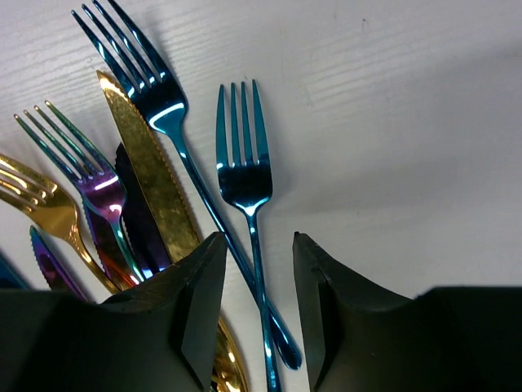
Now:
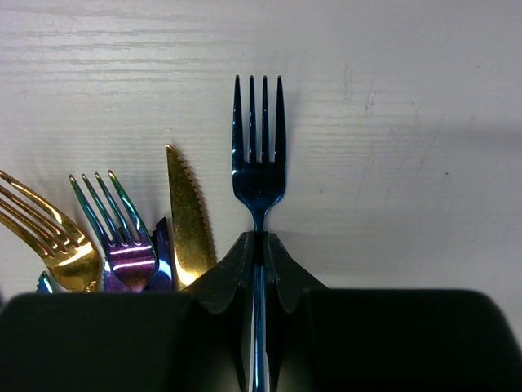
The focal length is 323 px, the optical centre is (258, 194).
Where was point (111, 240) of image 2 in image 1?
[79, 180]
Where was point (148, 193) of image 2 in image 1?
[97, 125]
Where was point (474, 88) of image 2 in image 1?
out of view
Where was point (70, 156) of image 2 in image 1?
[17, 109]
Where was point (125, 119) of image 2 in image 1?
[51, 57]
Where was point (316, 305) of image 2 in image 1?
on the gripper
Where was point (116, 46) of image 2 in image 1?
out of view
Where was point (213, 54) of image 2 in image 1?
out of view
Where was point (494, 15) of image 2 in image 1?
out of view
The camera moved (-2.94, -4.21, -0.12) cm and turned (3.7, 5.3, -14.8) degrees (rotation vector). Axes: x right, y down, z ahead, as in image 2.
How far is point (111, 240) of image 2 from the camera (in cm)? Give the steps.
Same point in image 1: (79, 180)
Lens distortion: small
With the camera's turn undone = (79, 180) rotated by (-3.7, -5.3, 14.8) degrees = (47, 149)
Shift in y = 149 - 240 = -91 px
Pixels from centre = 149 - 194 = -45 px
Depth = (focal length * move down - pixels from centre * move ahead) / shift = (323 * (-4.21) - (-45) * (-0.12)) / (-91) = (-1359.83 - 5.4) / (-91) = -1365.23 / (-91) = 15.0 cm
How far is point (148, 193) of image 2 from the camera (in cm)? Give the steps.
Same point in image 1: (97, 125)
Lens distortion: small
With the camera's turn undone = (97, 125) rotated by (-3.7, -5.3, 14.8) degrees = (83, 100)
Shift in y = 100 - 193 = -93 px
Pixels from centre = 100 - 194 = -94 px
Depth = (focal length * move down - pixels from centre * move ahead) / shift = (323 * (-4.21) - (-94) * (-0.12)) / (-93) = (-1359.83 - 11.28) / (-93) = -1371.11 / (-93) = 14.7 cm
